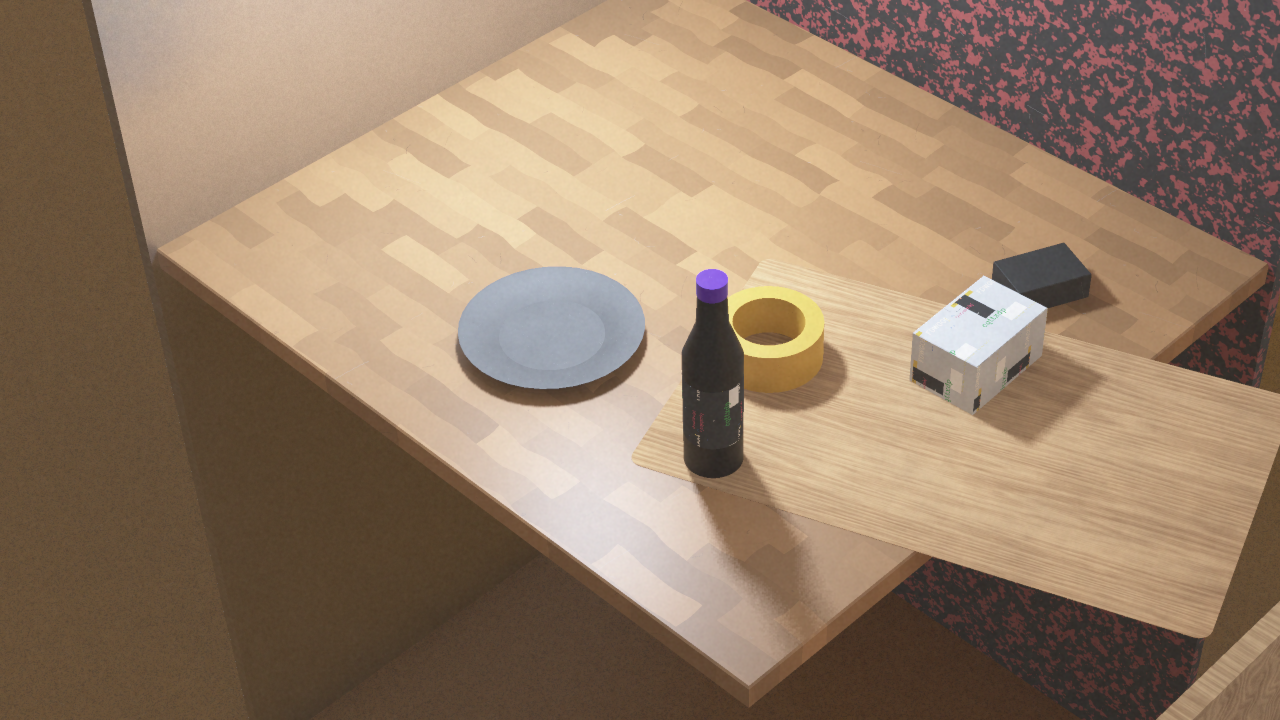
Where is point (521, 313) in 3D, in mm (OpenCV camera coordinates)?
(-128, -50, 2346)

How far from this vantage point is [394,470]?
2.96m

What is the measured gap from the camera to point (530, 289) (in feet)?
7.76

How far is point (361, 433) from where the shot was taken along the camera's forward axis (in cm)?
287.0

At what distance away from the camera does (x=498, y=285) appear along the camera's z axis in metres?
2.37

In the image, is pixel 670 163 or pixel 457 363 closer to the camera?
pixel 457 363

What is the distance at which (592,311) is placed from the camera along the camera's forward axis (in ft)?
7.70

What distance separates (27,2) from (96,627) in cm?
179.6

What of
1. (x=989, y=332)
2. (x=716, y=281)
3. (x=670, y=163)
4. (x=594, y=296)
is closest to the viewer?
(x=716, y=281)

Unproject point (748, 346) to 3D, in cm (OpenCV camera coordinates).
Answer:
(11.1, -1.4, 222.8)

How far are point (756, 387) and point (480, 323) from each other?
309 millimetres

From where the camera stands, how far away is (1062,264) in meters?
2.34

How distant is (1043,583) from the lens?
6.687 feet

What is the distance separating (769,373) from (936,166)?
439 millimetres

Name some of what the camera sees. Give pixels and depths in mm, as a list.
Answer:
- box (977, 344): 2193 mm

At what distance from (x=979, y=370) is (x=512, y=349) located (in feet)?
1.61

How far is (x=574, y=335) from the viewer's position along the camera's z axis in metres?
2.32

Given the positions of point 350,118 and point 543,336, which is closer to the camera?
point 543,336
